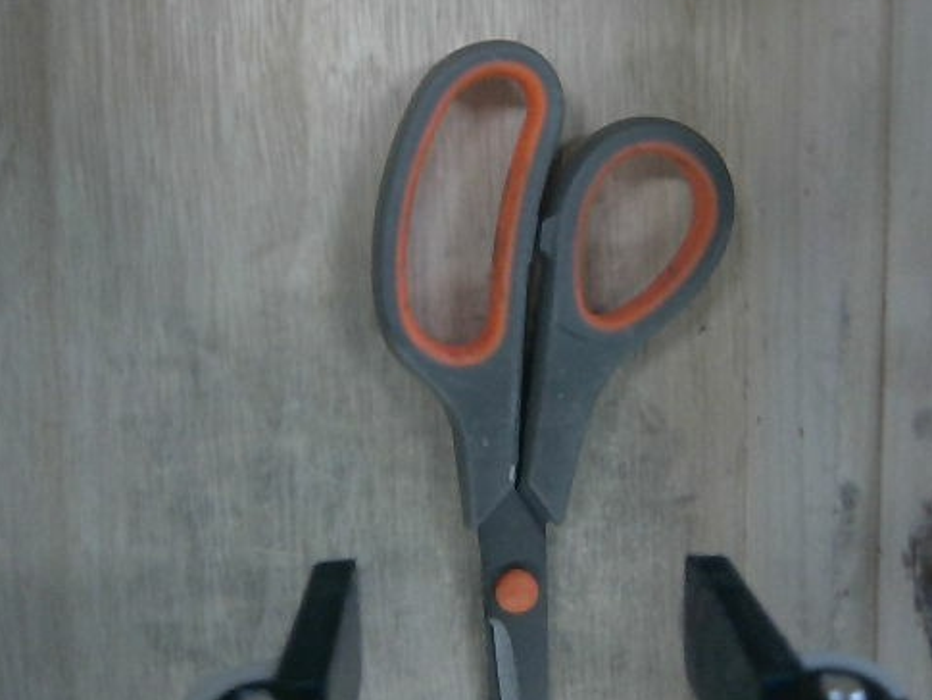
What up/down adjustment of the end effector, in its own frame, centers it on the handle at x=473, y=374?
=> Up by 3.4 cm
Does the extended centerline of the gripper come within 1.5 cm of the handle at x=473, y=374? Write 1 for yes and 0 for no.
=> 0
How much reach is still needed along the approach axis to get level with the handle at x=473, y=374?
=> Approx. 3.6 cm
